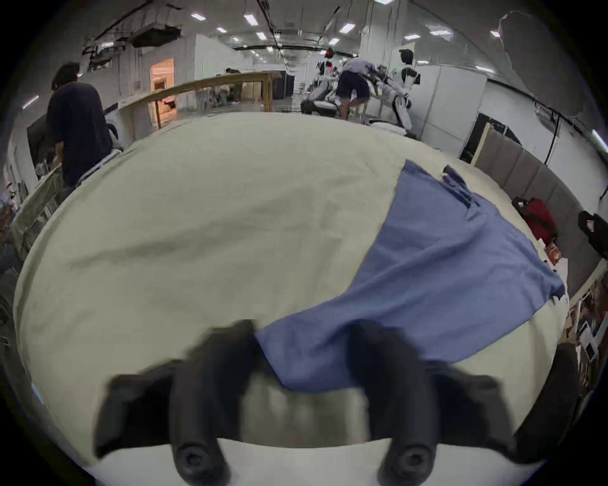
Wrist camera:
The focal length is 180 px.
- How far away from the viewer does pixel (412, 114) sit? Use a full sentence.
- The distance between the camera and pixel (412, 114) comes out to 99.3 inches.
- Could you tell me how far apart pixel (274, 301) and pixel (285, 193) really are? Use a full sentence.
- Measured point to point, pixel (274, 301) and pixel (285, 193) are 5.5 inches apart.
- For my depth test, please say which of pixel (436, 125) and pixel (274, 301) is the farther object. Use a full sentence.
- Of the pair pixel (436, 125) and pixel (274, 301), the one farther out is pixel (436, 125).
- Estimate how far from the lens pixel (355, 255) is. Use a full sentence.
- The camera is separated from pixel (355, 255) by 6.4 inches.
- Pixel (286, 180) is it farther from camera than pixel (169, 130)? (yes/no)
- No.
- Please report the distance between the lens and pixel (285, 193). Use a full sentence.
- The photo places pixel (285, 193) at a depth of 8.6 inches.
